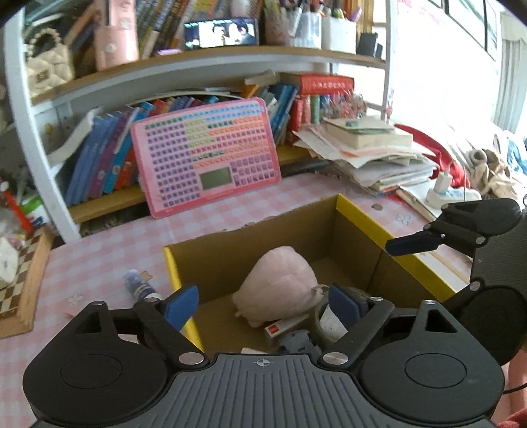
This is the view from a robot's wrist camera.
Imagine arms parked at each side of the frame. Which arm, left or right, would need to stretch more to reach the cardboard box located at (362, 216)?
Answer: left
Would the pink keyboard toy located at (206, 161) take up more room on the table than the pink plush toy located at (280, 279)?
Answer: yes
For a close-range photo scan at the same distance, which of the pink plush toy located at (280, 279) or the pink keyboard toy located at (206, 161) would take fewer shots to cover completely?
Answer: the pink plush toy
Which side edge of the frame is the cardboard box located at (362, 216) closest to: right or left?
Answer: right
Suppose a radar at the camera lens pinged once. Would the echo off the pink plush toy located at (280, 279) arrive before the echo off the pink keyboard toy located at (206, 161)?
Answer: yes
